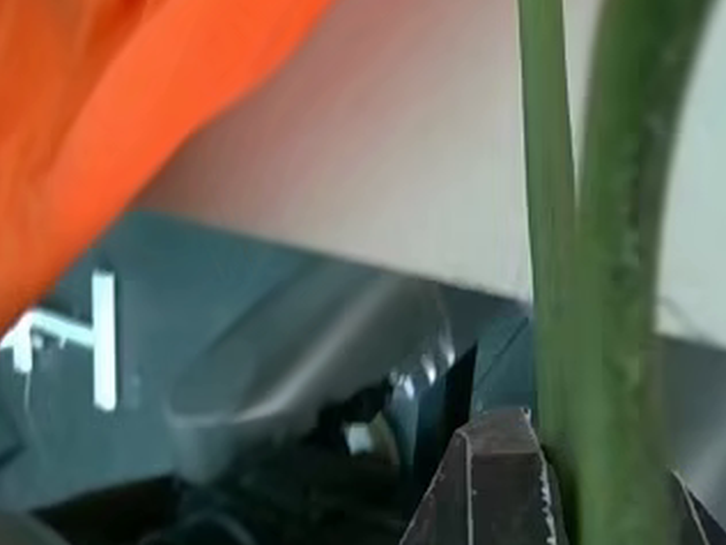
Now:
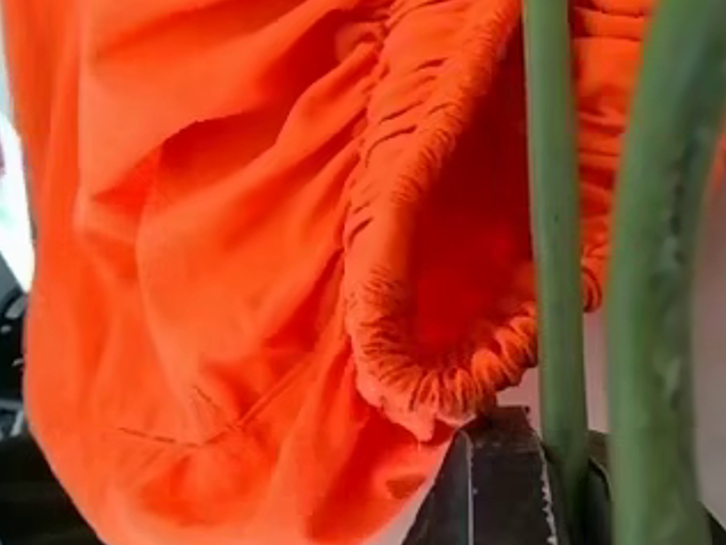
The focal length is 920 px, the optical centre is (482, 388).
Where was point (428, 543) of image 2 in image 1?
on the gripper
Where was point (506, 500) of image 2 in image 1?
on the gripper
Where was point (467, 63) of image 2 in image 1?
out of view
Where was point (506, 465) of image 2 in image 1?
on the gripper
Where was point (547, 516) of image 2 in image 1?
on the gripper
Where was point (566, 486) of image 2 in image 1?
on the gripper
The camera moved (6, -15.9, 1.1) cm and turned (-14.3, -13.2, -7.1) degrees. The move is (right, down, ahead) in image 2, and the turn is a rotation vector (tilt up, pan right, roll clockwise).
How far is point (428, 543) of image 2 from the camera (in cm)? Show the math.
Match in image 1: it moves with the camera, so can't triangulate
Depth by eye ≈ 7.0 cm
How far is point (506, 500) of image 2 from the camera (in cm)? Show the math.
Match in image 1: it moves with the camera, so can't triangulate
Depth by eye ≈ 7.2 cm
